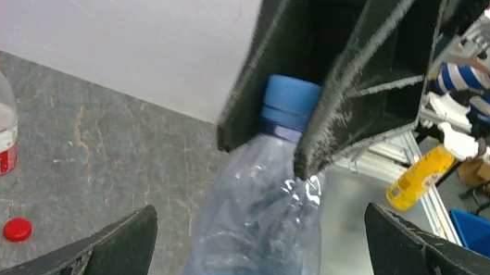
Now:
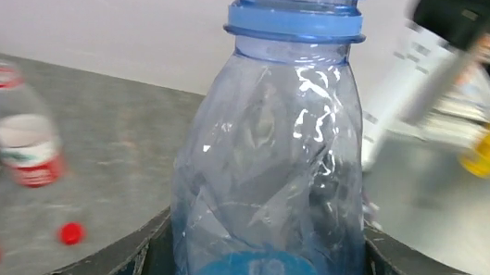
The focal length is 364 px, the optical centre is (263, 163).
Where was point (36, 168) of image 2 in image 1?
out of view
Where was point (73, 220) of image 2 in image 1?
[21, 216]
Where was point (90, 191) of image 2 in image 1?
[39, 187]
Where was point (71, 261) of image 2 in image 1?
[15, 258]
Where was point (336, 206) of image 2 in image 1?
moved
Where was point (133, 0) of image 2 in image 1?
[105, 4]
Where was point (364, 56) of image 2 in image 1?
hidden
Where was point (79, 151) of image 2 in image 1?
[29, 145]
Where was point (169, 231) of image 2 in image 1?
on the gripper
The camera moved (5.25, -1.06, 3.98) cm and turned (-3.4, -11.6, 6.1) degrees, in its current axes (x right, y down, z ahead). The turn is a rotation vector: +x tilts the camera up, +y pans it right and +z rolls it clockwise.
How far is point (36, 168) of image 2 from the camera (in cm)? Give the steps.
In image 1: out of view, so can't triangulate
Depth ≈ 47.9 cm
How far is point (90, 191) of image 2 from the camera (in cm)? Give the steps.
In image 1: (39, 187)
Lens distortion: small
Without the rotation = (39, 187) rotated by (3.4, 11.6, -6.1) degrees = (133, 182)
Disparity in x = 133 − 90 = 43 px
Pixels from centre = 133 − 263 = -130 px
Depth = (focal length × move right − pixels from centre × move ahead) ÷ disparity = (364 × 5.25 − (-130) × 3.98) ÷ 43 = (1911 − (-517.4)) ÷ 43 = 2428.4 ÷ 43 = 56.5 cm
